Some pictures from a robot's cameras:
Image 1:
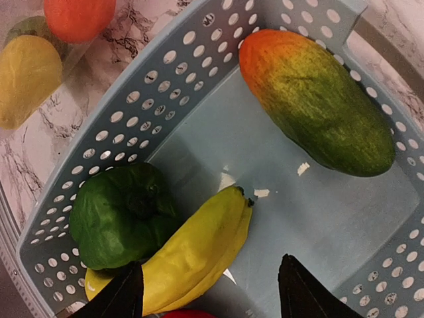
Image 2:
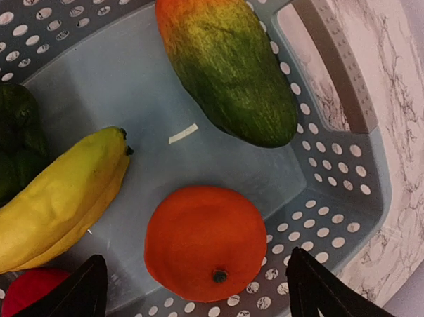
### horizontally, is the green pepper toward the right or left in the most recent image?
left

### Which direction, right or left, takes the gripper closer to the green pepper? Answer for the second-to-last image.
left

